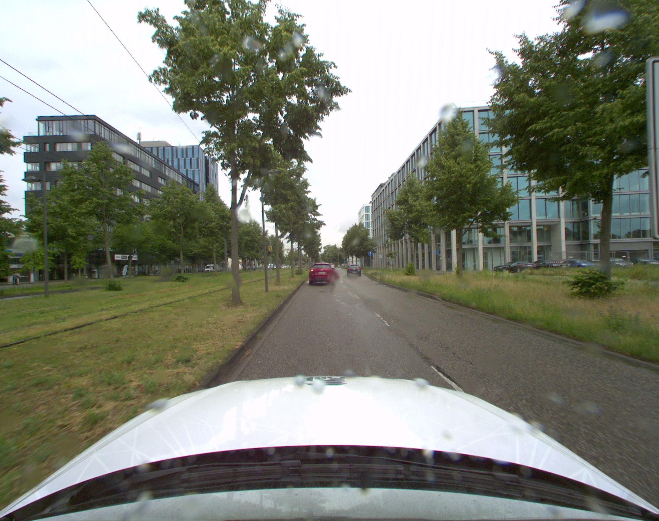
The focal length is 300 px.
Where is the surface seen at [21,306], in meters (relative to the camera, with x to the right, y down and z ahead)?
(-12.46, 1.84, 11.56)

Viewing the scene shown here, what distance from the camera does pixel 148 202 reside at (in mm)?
27480

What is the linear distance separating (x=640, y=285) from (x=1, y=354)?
1879 centimetres

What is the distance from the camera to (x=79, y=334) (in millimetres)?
6496

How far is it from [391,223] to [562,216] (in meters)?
32.5

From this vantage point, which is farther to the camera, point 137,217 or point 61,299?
point 137,217

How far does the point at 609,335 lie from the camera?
567 cm

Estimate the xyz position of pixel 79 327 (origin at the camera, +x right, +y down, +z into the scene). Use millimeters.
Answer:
(-6273, 1652, 7248)

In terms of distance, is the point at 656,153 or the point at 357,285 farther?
the point at 357,285

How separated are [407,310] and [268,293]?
7329 millimetres

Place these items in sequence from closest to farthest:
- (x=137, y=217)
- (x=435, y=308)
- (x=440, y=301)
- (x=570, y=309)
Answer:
(x=570, y=309) < (x=435, y=308) < (x=440, y=301) < (x=137, y=217)

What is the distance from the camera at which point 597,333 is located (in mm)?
5837

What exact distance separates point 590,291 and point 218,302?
508 inches

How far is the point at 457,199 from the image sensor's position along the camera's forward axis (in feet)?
60.5

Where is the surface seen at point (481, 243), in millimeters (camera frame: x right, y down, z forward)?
(22793, -2526, 46566)

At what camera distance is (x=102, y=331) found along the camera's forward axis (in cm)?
672

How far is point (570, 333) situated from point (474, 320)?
2.15m

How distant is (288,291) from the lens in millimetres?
15095

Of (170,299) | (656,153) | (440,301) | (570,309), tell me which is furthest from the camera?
(170,299)

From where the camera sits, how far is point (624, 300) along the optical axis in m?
9.14

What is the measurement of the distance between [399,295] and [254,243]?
4688 cm

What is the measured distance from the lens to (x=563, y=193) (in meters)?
10.7
